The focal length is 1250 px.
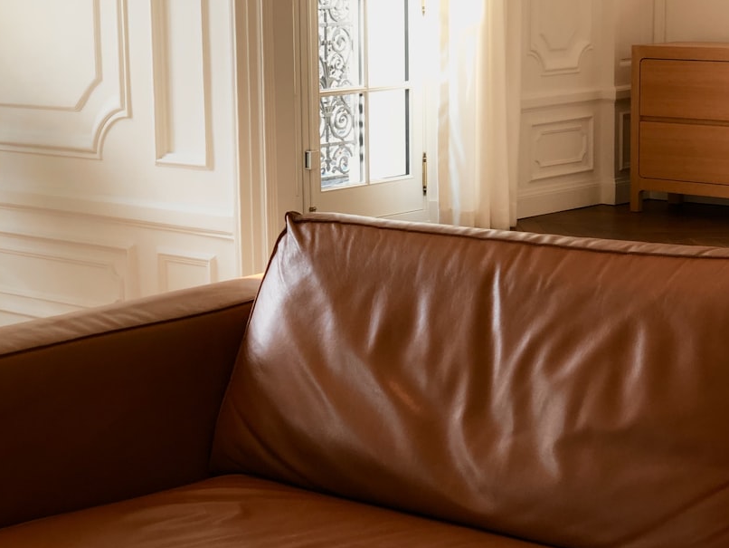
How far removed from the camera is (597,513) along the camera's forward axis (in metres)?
1.62

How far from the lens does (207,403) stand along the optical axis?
2038 millimetres

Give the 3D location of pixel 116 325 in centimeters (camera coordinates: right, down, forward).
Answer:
(-39, 8, 197)

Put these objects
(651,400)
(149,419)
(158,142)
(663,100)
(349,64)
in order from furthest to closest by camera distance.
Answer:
(663,100)
(349,64)
(158,142)
(149,419)
(651,400)

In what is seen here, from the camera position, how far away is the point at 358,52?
507cm

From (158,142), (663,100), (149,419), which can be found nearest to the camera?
(149,419)

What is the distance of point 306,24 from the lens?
4.74 m

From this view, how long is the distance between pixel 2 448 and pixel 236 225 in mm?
1763

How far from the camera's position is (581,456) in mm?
1652

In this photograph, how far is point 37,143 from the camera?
12.9 ft

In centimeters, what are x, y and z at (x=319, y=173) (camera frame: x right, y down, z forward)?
(-17, -39, 480)

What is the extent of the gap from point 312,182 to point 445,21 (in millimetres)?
1073

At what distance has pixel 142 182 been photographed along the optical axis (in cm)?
372

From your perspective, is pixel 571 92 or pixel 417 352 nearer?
pixel 417 352

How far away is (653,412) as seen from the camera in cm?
161

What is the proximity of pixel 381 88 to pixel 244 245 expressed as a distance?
187cm

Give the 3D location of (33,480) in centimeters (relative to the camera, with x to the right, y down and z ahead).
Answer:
(-49, 30, 184)

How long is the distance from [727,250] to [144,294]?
241 cm

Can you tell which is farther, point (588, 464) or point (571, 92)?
point (571, 92)

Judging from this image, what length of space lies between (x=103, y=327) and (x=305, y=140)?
2908 millimetres

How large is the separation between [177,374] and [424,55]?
3.58 m

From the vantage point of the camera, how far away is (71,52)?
3807mm
